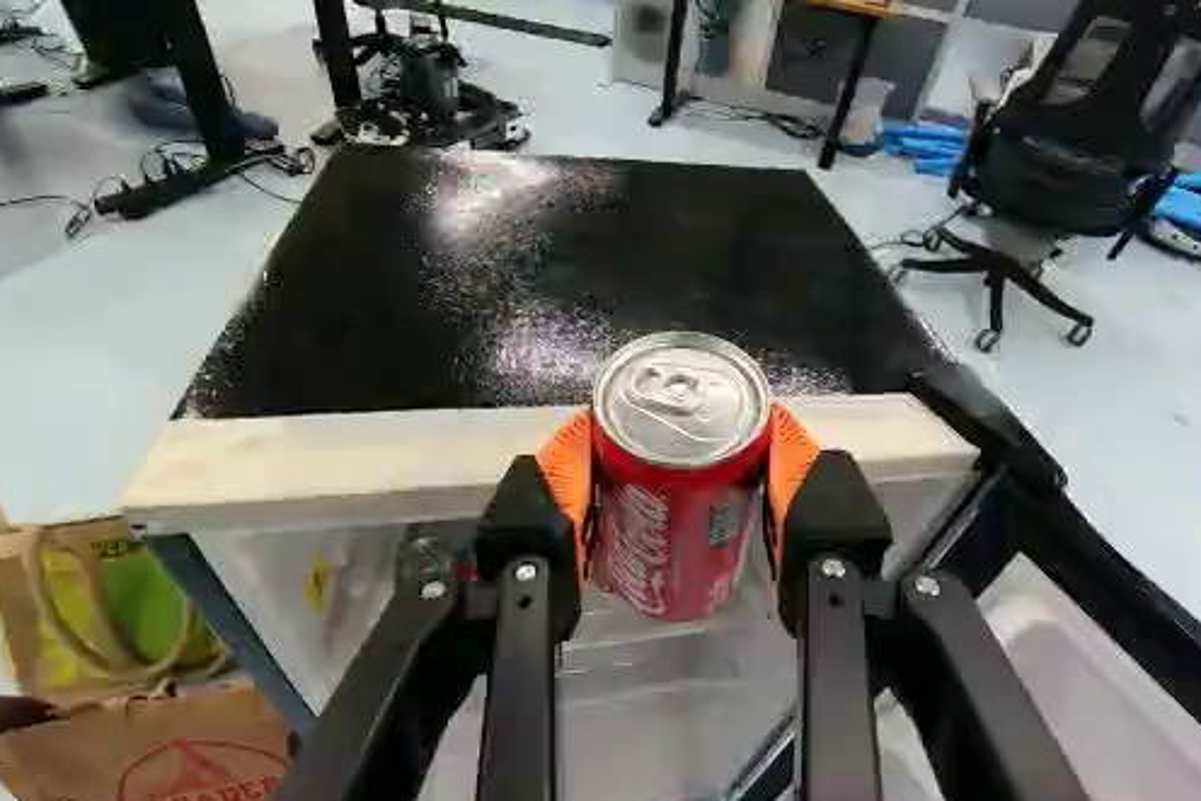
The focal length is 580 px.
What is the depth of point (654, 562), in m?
0.20
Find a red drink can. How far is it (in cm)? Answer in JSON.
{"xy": [681, 400], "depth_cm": 18.7}
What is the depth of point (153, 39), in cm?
258.3
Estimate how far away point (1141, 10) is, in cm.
132.4
